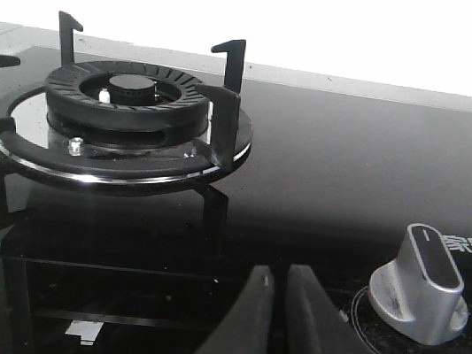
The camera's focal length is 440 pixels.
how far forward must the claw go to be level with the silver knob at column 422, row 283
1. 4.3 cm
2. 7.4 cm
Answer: 1. 4.3 cm
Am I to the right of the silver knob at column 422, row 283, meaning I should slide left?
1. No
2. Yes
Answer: 1. No
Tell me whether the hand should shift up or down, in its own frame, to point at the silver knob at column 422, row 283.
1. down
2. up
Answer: 1. down
